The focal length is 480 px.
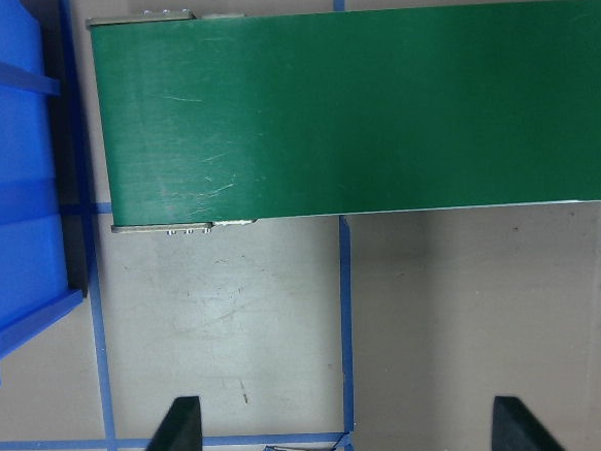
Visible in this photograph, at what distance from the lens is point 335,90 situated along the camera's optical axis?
361 mm

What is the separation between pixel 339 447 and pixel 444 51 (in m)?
0.379

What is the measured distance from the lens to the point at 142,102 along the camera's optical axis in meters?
0.366

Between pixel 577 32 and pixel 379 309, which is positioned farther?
pixel 379 309

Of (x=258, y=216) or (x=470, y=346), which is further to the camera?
(x=470, y=346)

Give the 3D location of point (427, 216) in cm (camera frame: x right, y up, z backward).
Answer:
(11.8, 0.9, -44.1)

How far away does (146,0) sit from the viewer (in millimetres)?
421

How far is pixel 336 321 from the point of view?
458mm

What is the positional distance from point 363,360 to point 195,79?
29.6cm

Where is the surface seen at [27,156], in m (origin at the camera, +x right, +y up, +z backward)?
(-0.221, 0.056, -0.394)

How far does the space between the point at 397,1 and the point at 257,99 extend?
6.36 inches

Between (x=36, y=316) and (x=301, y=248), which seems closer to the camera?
(x=36, y=316)

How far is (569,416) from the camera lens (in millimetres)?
466

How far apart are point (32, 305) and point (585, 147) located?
17.95 inches

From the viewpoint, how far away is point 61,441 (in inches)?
19.01

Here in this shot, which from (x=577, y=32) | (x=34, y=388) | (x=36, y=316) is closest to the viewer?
(x=577, y=32)

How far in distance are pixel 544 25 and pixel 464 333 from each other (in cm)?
27.5

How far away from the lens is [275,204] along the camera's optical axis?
0.373 meters

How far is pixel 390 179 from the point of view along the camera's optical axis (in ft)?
1.206

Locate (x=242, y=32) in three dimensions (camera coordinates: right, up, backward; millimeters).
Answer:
(-42, 142, -357)

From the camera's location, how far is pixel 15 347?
357mm

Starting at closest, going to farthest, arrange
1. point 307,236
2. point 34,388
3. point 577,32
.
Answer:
1. point 577,32
2. point 307,236
3. point 34,388

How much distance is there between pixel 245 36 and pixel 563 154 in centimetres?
25.7
